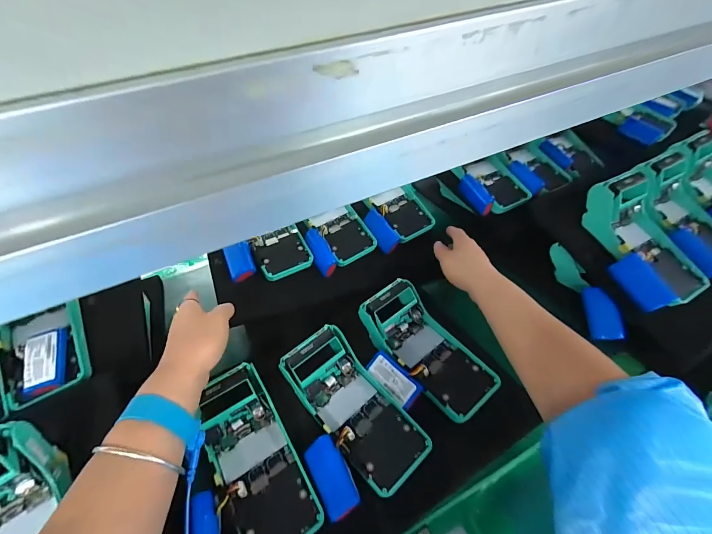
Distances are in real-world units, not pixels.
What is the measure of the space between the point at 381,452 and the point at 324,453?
58mm

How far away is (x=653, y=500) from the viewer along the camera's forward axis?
0.601ft

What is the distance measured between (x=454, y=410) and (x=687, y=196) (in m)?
0.486

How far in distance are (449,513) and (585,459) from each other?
17.4 cm

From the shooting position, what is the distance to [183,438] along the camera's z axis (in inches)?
10.79

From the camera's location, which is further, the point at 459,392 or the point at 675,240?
the point at 675,240

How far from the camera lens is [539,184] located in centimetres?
55.8

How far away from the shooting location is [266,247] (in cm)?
49.6

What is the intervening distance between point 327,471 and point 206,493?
4.44 inches

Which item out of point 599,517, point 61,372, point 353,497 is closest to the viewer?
point 599,517

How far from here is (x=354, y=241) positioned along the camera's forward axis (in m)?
0.521

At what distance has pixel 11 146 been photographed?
6.4 cm

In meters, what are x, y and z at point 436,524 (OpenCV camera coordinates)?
(0.078, 0.248, 0.324)

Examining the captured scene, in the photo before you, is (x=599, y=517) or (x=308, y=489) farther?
(x=308, y=489)

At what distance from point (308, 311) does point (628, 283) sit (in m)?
0.420

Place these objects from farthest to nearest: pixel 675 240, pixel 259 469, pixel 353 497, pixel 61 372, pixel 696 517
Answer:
1. pixel 675 240
2. pixel 61 372
3. pixel 259 469
4. pixel 353 497
5. pixel 696 517

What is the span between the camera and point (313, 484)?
32.5 cm

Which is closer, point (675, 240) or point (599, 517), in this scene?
point (599, 517)

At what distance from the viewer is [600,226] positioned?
1.442 feet

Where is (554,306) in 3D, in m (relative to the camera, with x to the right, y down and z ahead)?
(0.303, 0.060, 0.512)

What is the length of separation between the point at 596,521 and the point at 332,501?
208 mm

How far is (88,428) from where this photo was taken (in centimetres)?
31.1

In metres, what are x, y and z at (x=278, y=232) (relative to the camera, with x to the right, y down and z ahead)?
(-0.119, -0.053, 0.516)
